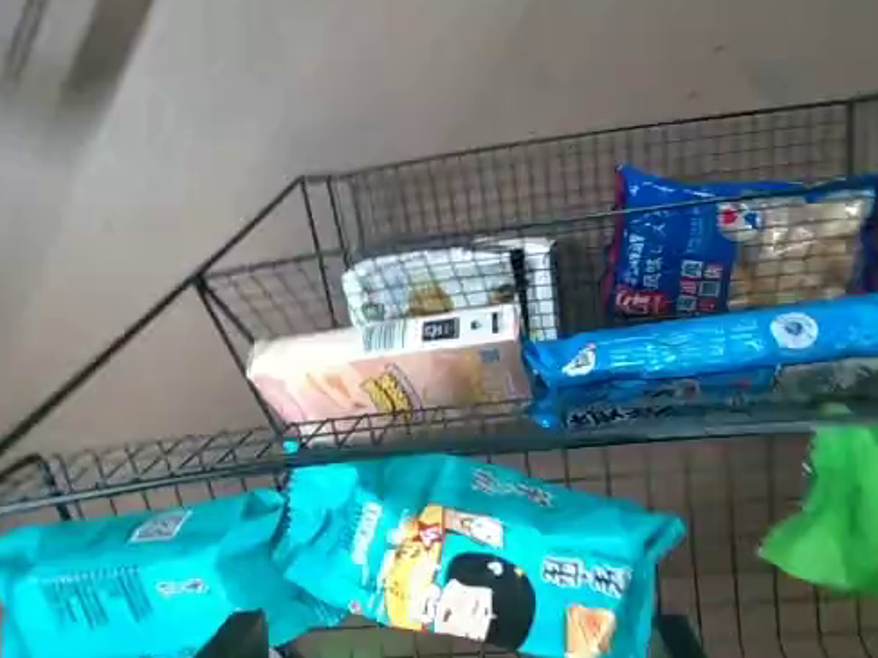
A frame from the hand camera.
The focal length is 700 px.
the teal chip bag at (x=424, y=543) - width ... 5.1 centimetres
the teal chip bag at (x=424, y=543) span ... 11.4 centimetres
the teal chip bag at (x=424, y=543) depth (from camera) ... 20.4 centimetres
